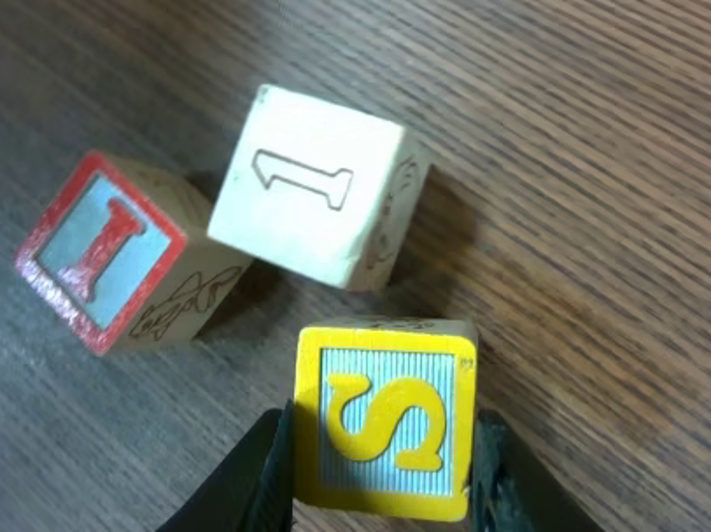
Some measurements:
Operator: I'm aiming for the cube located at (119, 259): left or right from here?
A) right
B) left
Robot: B) left
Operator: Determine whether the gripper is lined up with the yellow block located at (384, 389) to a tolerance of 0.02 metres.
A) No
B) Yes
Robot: B) Yes
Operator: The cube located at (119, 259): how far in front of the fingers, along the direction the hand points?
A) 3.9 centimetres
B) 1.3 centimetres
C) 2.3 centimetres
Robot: C) 2.3 centimetres
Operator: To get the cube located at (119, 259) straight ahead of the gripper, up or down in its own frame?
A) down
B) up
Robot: B) up
